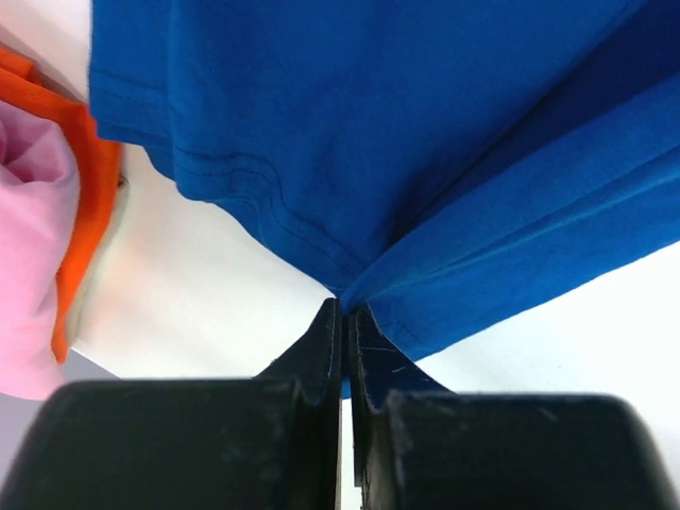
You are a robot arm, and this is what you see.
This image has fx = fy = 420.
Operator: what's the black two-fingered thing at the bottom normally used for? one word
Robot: Gripping
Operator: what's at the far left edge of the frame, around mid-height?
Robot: It's a bundle of pink and orange fabric.
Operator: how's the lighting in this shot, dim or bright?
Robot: Bright, with washed-out whites
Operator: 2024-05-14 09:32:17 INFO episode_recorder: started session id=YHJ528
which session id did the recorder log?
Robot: The logged session id is YHJ528.
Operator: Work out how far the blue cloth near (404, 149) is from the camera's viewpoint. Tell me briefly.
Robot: 12.9 centimetres or so.
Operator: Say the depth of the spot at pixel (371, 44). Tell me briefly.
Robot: 11.3 centimetres.
